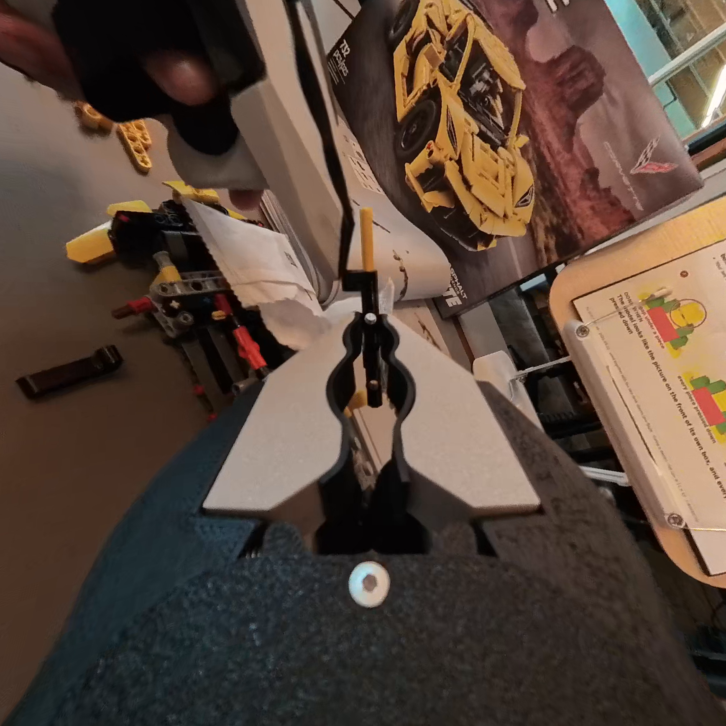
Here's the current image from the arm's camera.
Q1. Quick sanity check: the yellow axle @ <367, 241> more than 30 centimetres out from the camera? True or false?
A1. false

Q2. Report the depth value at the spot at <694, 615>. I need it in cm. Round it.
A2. approx. 274 centimetres

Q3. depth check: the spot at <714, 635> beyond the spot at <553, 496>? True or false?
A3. true

